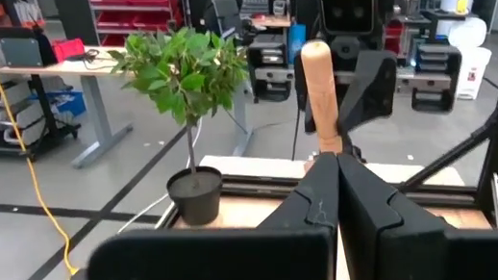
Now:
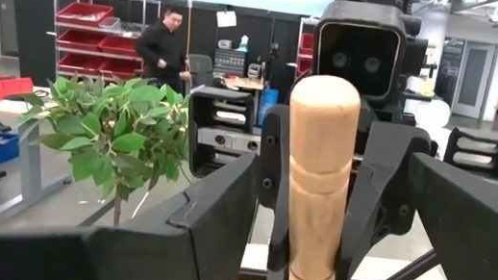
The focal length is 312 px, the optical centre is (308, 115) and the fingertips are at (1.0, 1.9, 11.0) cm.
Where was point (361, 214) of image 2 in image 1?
[350, 103]
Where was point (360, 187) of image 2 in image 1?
[351, 90]
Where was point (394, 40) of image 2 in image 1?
out of view
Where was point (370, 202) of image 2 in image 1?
[356, 97]
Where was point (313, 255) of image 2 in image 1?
[324, 124]
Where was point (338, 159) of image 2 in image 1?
[325, 76]
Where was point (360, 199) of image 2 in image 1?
[350, 96]
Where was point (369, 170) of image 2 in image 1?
[357, 80]
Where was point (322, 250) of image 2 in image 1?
[328, 121]
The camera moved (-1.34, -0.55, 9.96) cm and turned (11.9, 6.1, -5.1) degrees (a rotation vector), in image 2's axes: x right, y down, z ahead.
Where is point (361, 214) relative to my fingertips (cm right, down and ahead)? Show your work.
Match in image 1: (350, 103)
Lens distortion: small
Without the rotation = (350, 103) rotated by (-11.9, -6.1, 5.1) degrees = (315, 170)
Parallax in x = 315 - 361 = -46 px
Pixels from centre = 315 - 308 = 7 px
Depth = (focal length * move right - pixels from centre * move ahead) / parallax = (312 * (-1.34) - 7 * 9.96) / (-46) = (-418.08 - 69.72) / (-46) = -487.8 / (-46) = 10.6 cm
Right of the camera = (x - centre x) * depth / focal length = (361 - 308) * 10.6 / 312 = 1.8 cm
Down from the camera = (y - centre y) * depth / focal length = (214 - 115) * 10.6 / 312 = 3.4 cm
Offset = (right, down, depth) - fingertips = (1.8, 3.4, 10.6) - (1.0, 1.9, 11.0) = (0.8, 1.5, -0.4) cm
Between the fingers? maybe
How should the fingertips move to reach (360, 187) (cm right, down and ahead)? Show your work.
Match in image 1: (351, 90)
Lens distortion: small
Without the rotation = (351, 90) rotated by (-11.9, -6.1, 5.1) degrees = (317, 157)
Parallax in x = 317 - 360 = -43 px
Pixels from centre = 317 - 308 = 9 px
Depth = (focal length * move right - pixels from centre * move ahead) / parallax = (312 * (-1.34) - 9 * 9.96) / (-43) = (-418.08 - 89.64) / (-43) = -507.72 / (-43) = 11.8 cm
Right of the camera = (x - centre x) * depth / focal length = (360 - 308) * 11.8 / 312 = 2.0 cm
Down from the camera = (y - centre y) * depth / focal length = (187 - 115) * 11.8 / 312 = 2.7 cm
Offset = (right, down, depth) - fingertips = (2.0, 2.7, 11.8) - (1.0, 1.9, 11.0) = (1.0, 0.8, 0.8) cm
Between the fingers? maybe
